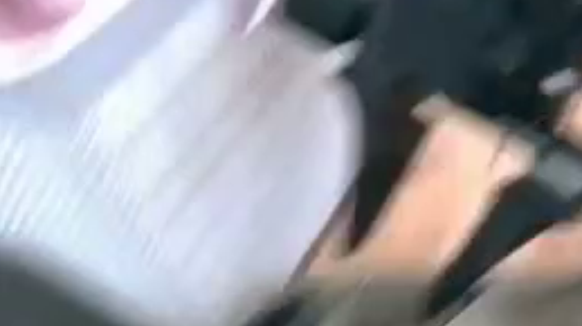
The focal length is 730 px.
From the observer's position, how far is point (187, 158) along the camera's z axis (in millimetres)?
318

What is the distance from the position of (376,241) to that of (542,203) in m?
0.193

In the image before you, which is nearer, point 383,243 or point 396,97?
point 396,97

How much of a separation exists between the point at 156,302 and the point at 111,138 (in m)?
0.099

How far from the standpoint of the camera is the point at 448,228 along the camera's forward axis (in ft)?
1.439

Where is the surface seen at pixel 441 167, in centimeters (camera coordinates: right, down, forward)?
(10.0, 0.3, 47.7)

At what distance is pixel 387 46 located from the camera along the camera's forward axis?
0.913 feet

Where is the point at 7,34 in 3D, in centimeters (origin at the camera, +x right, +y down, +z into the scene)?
(-13.1, -5.9, 37.4)

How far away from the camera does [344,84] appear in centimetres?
30.3

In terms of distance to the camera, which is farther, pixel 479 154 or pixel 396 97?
pixel 479 154

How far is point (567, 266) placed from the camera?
0.391m

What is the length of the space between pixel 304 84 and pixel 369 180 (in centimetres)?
8.8

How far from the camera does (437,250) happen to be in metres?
0.427

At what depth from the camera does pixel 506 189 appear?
0.268 m

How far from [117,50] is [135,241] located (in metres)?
0.084

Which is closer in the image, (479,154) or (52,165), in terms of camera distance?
(52,165)

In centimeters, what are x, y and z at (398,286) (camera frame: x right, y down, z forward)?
(6.0, 6.8, 39.5)

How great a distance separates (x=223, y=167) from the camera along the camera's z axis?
13.51 inches

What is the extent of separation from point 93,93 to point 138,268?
93mm

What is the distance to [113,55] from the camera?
0.870 ft

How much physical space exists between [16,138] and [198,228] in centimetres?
9.4
